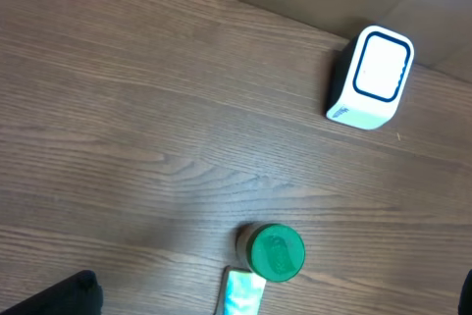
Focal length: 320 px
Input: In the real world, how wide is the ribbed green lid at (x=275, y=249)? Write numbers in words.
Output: sixty-eight millimetres
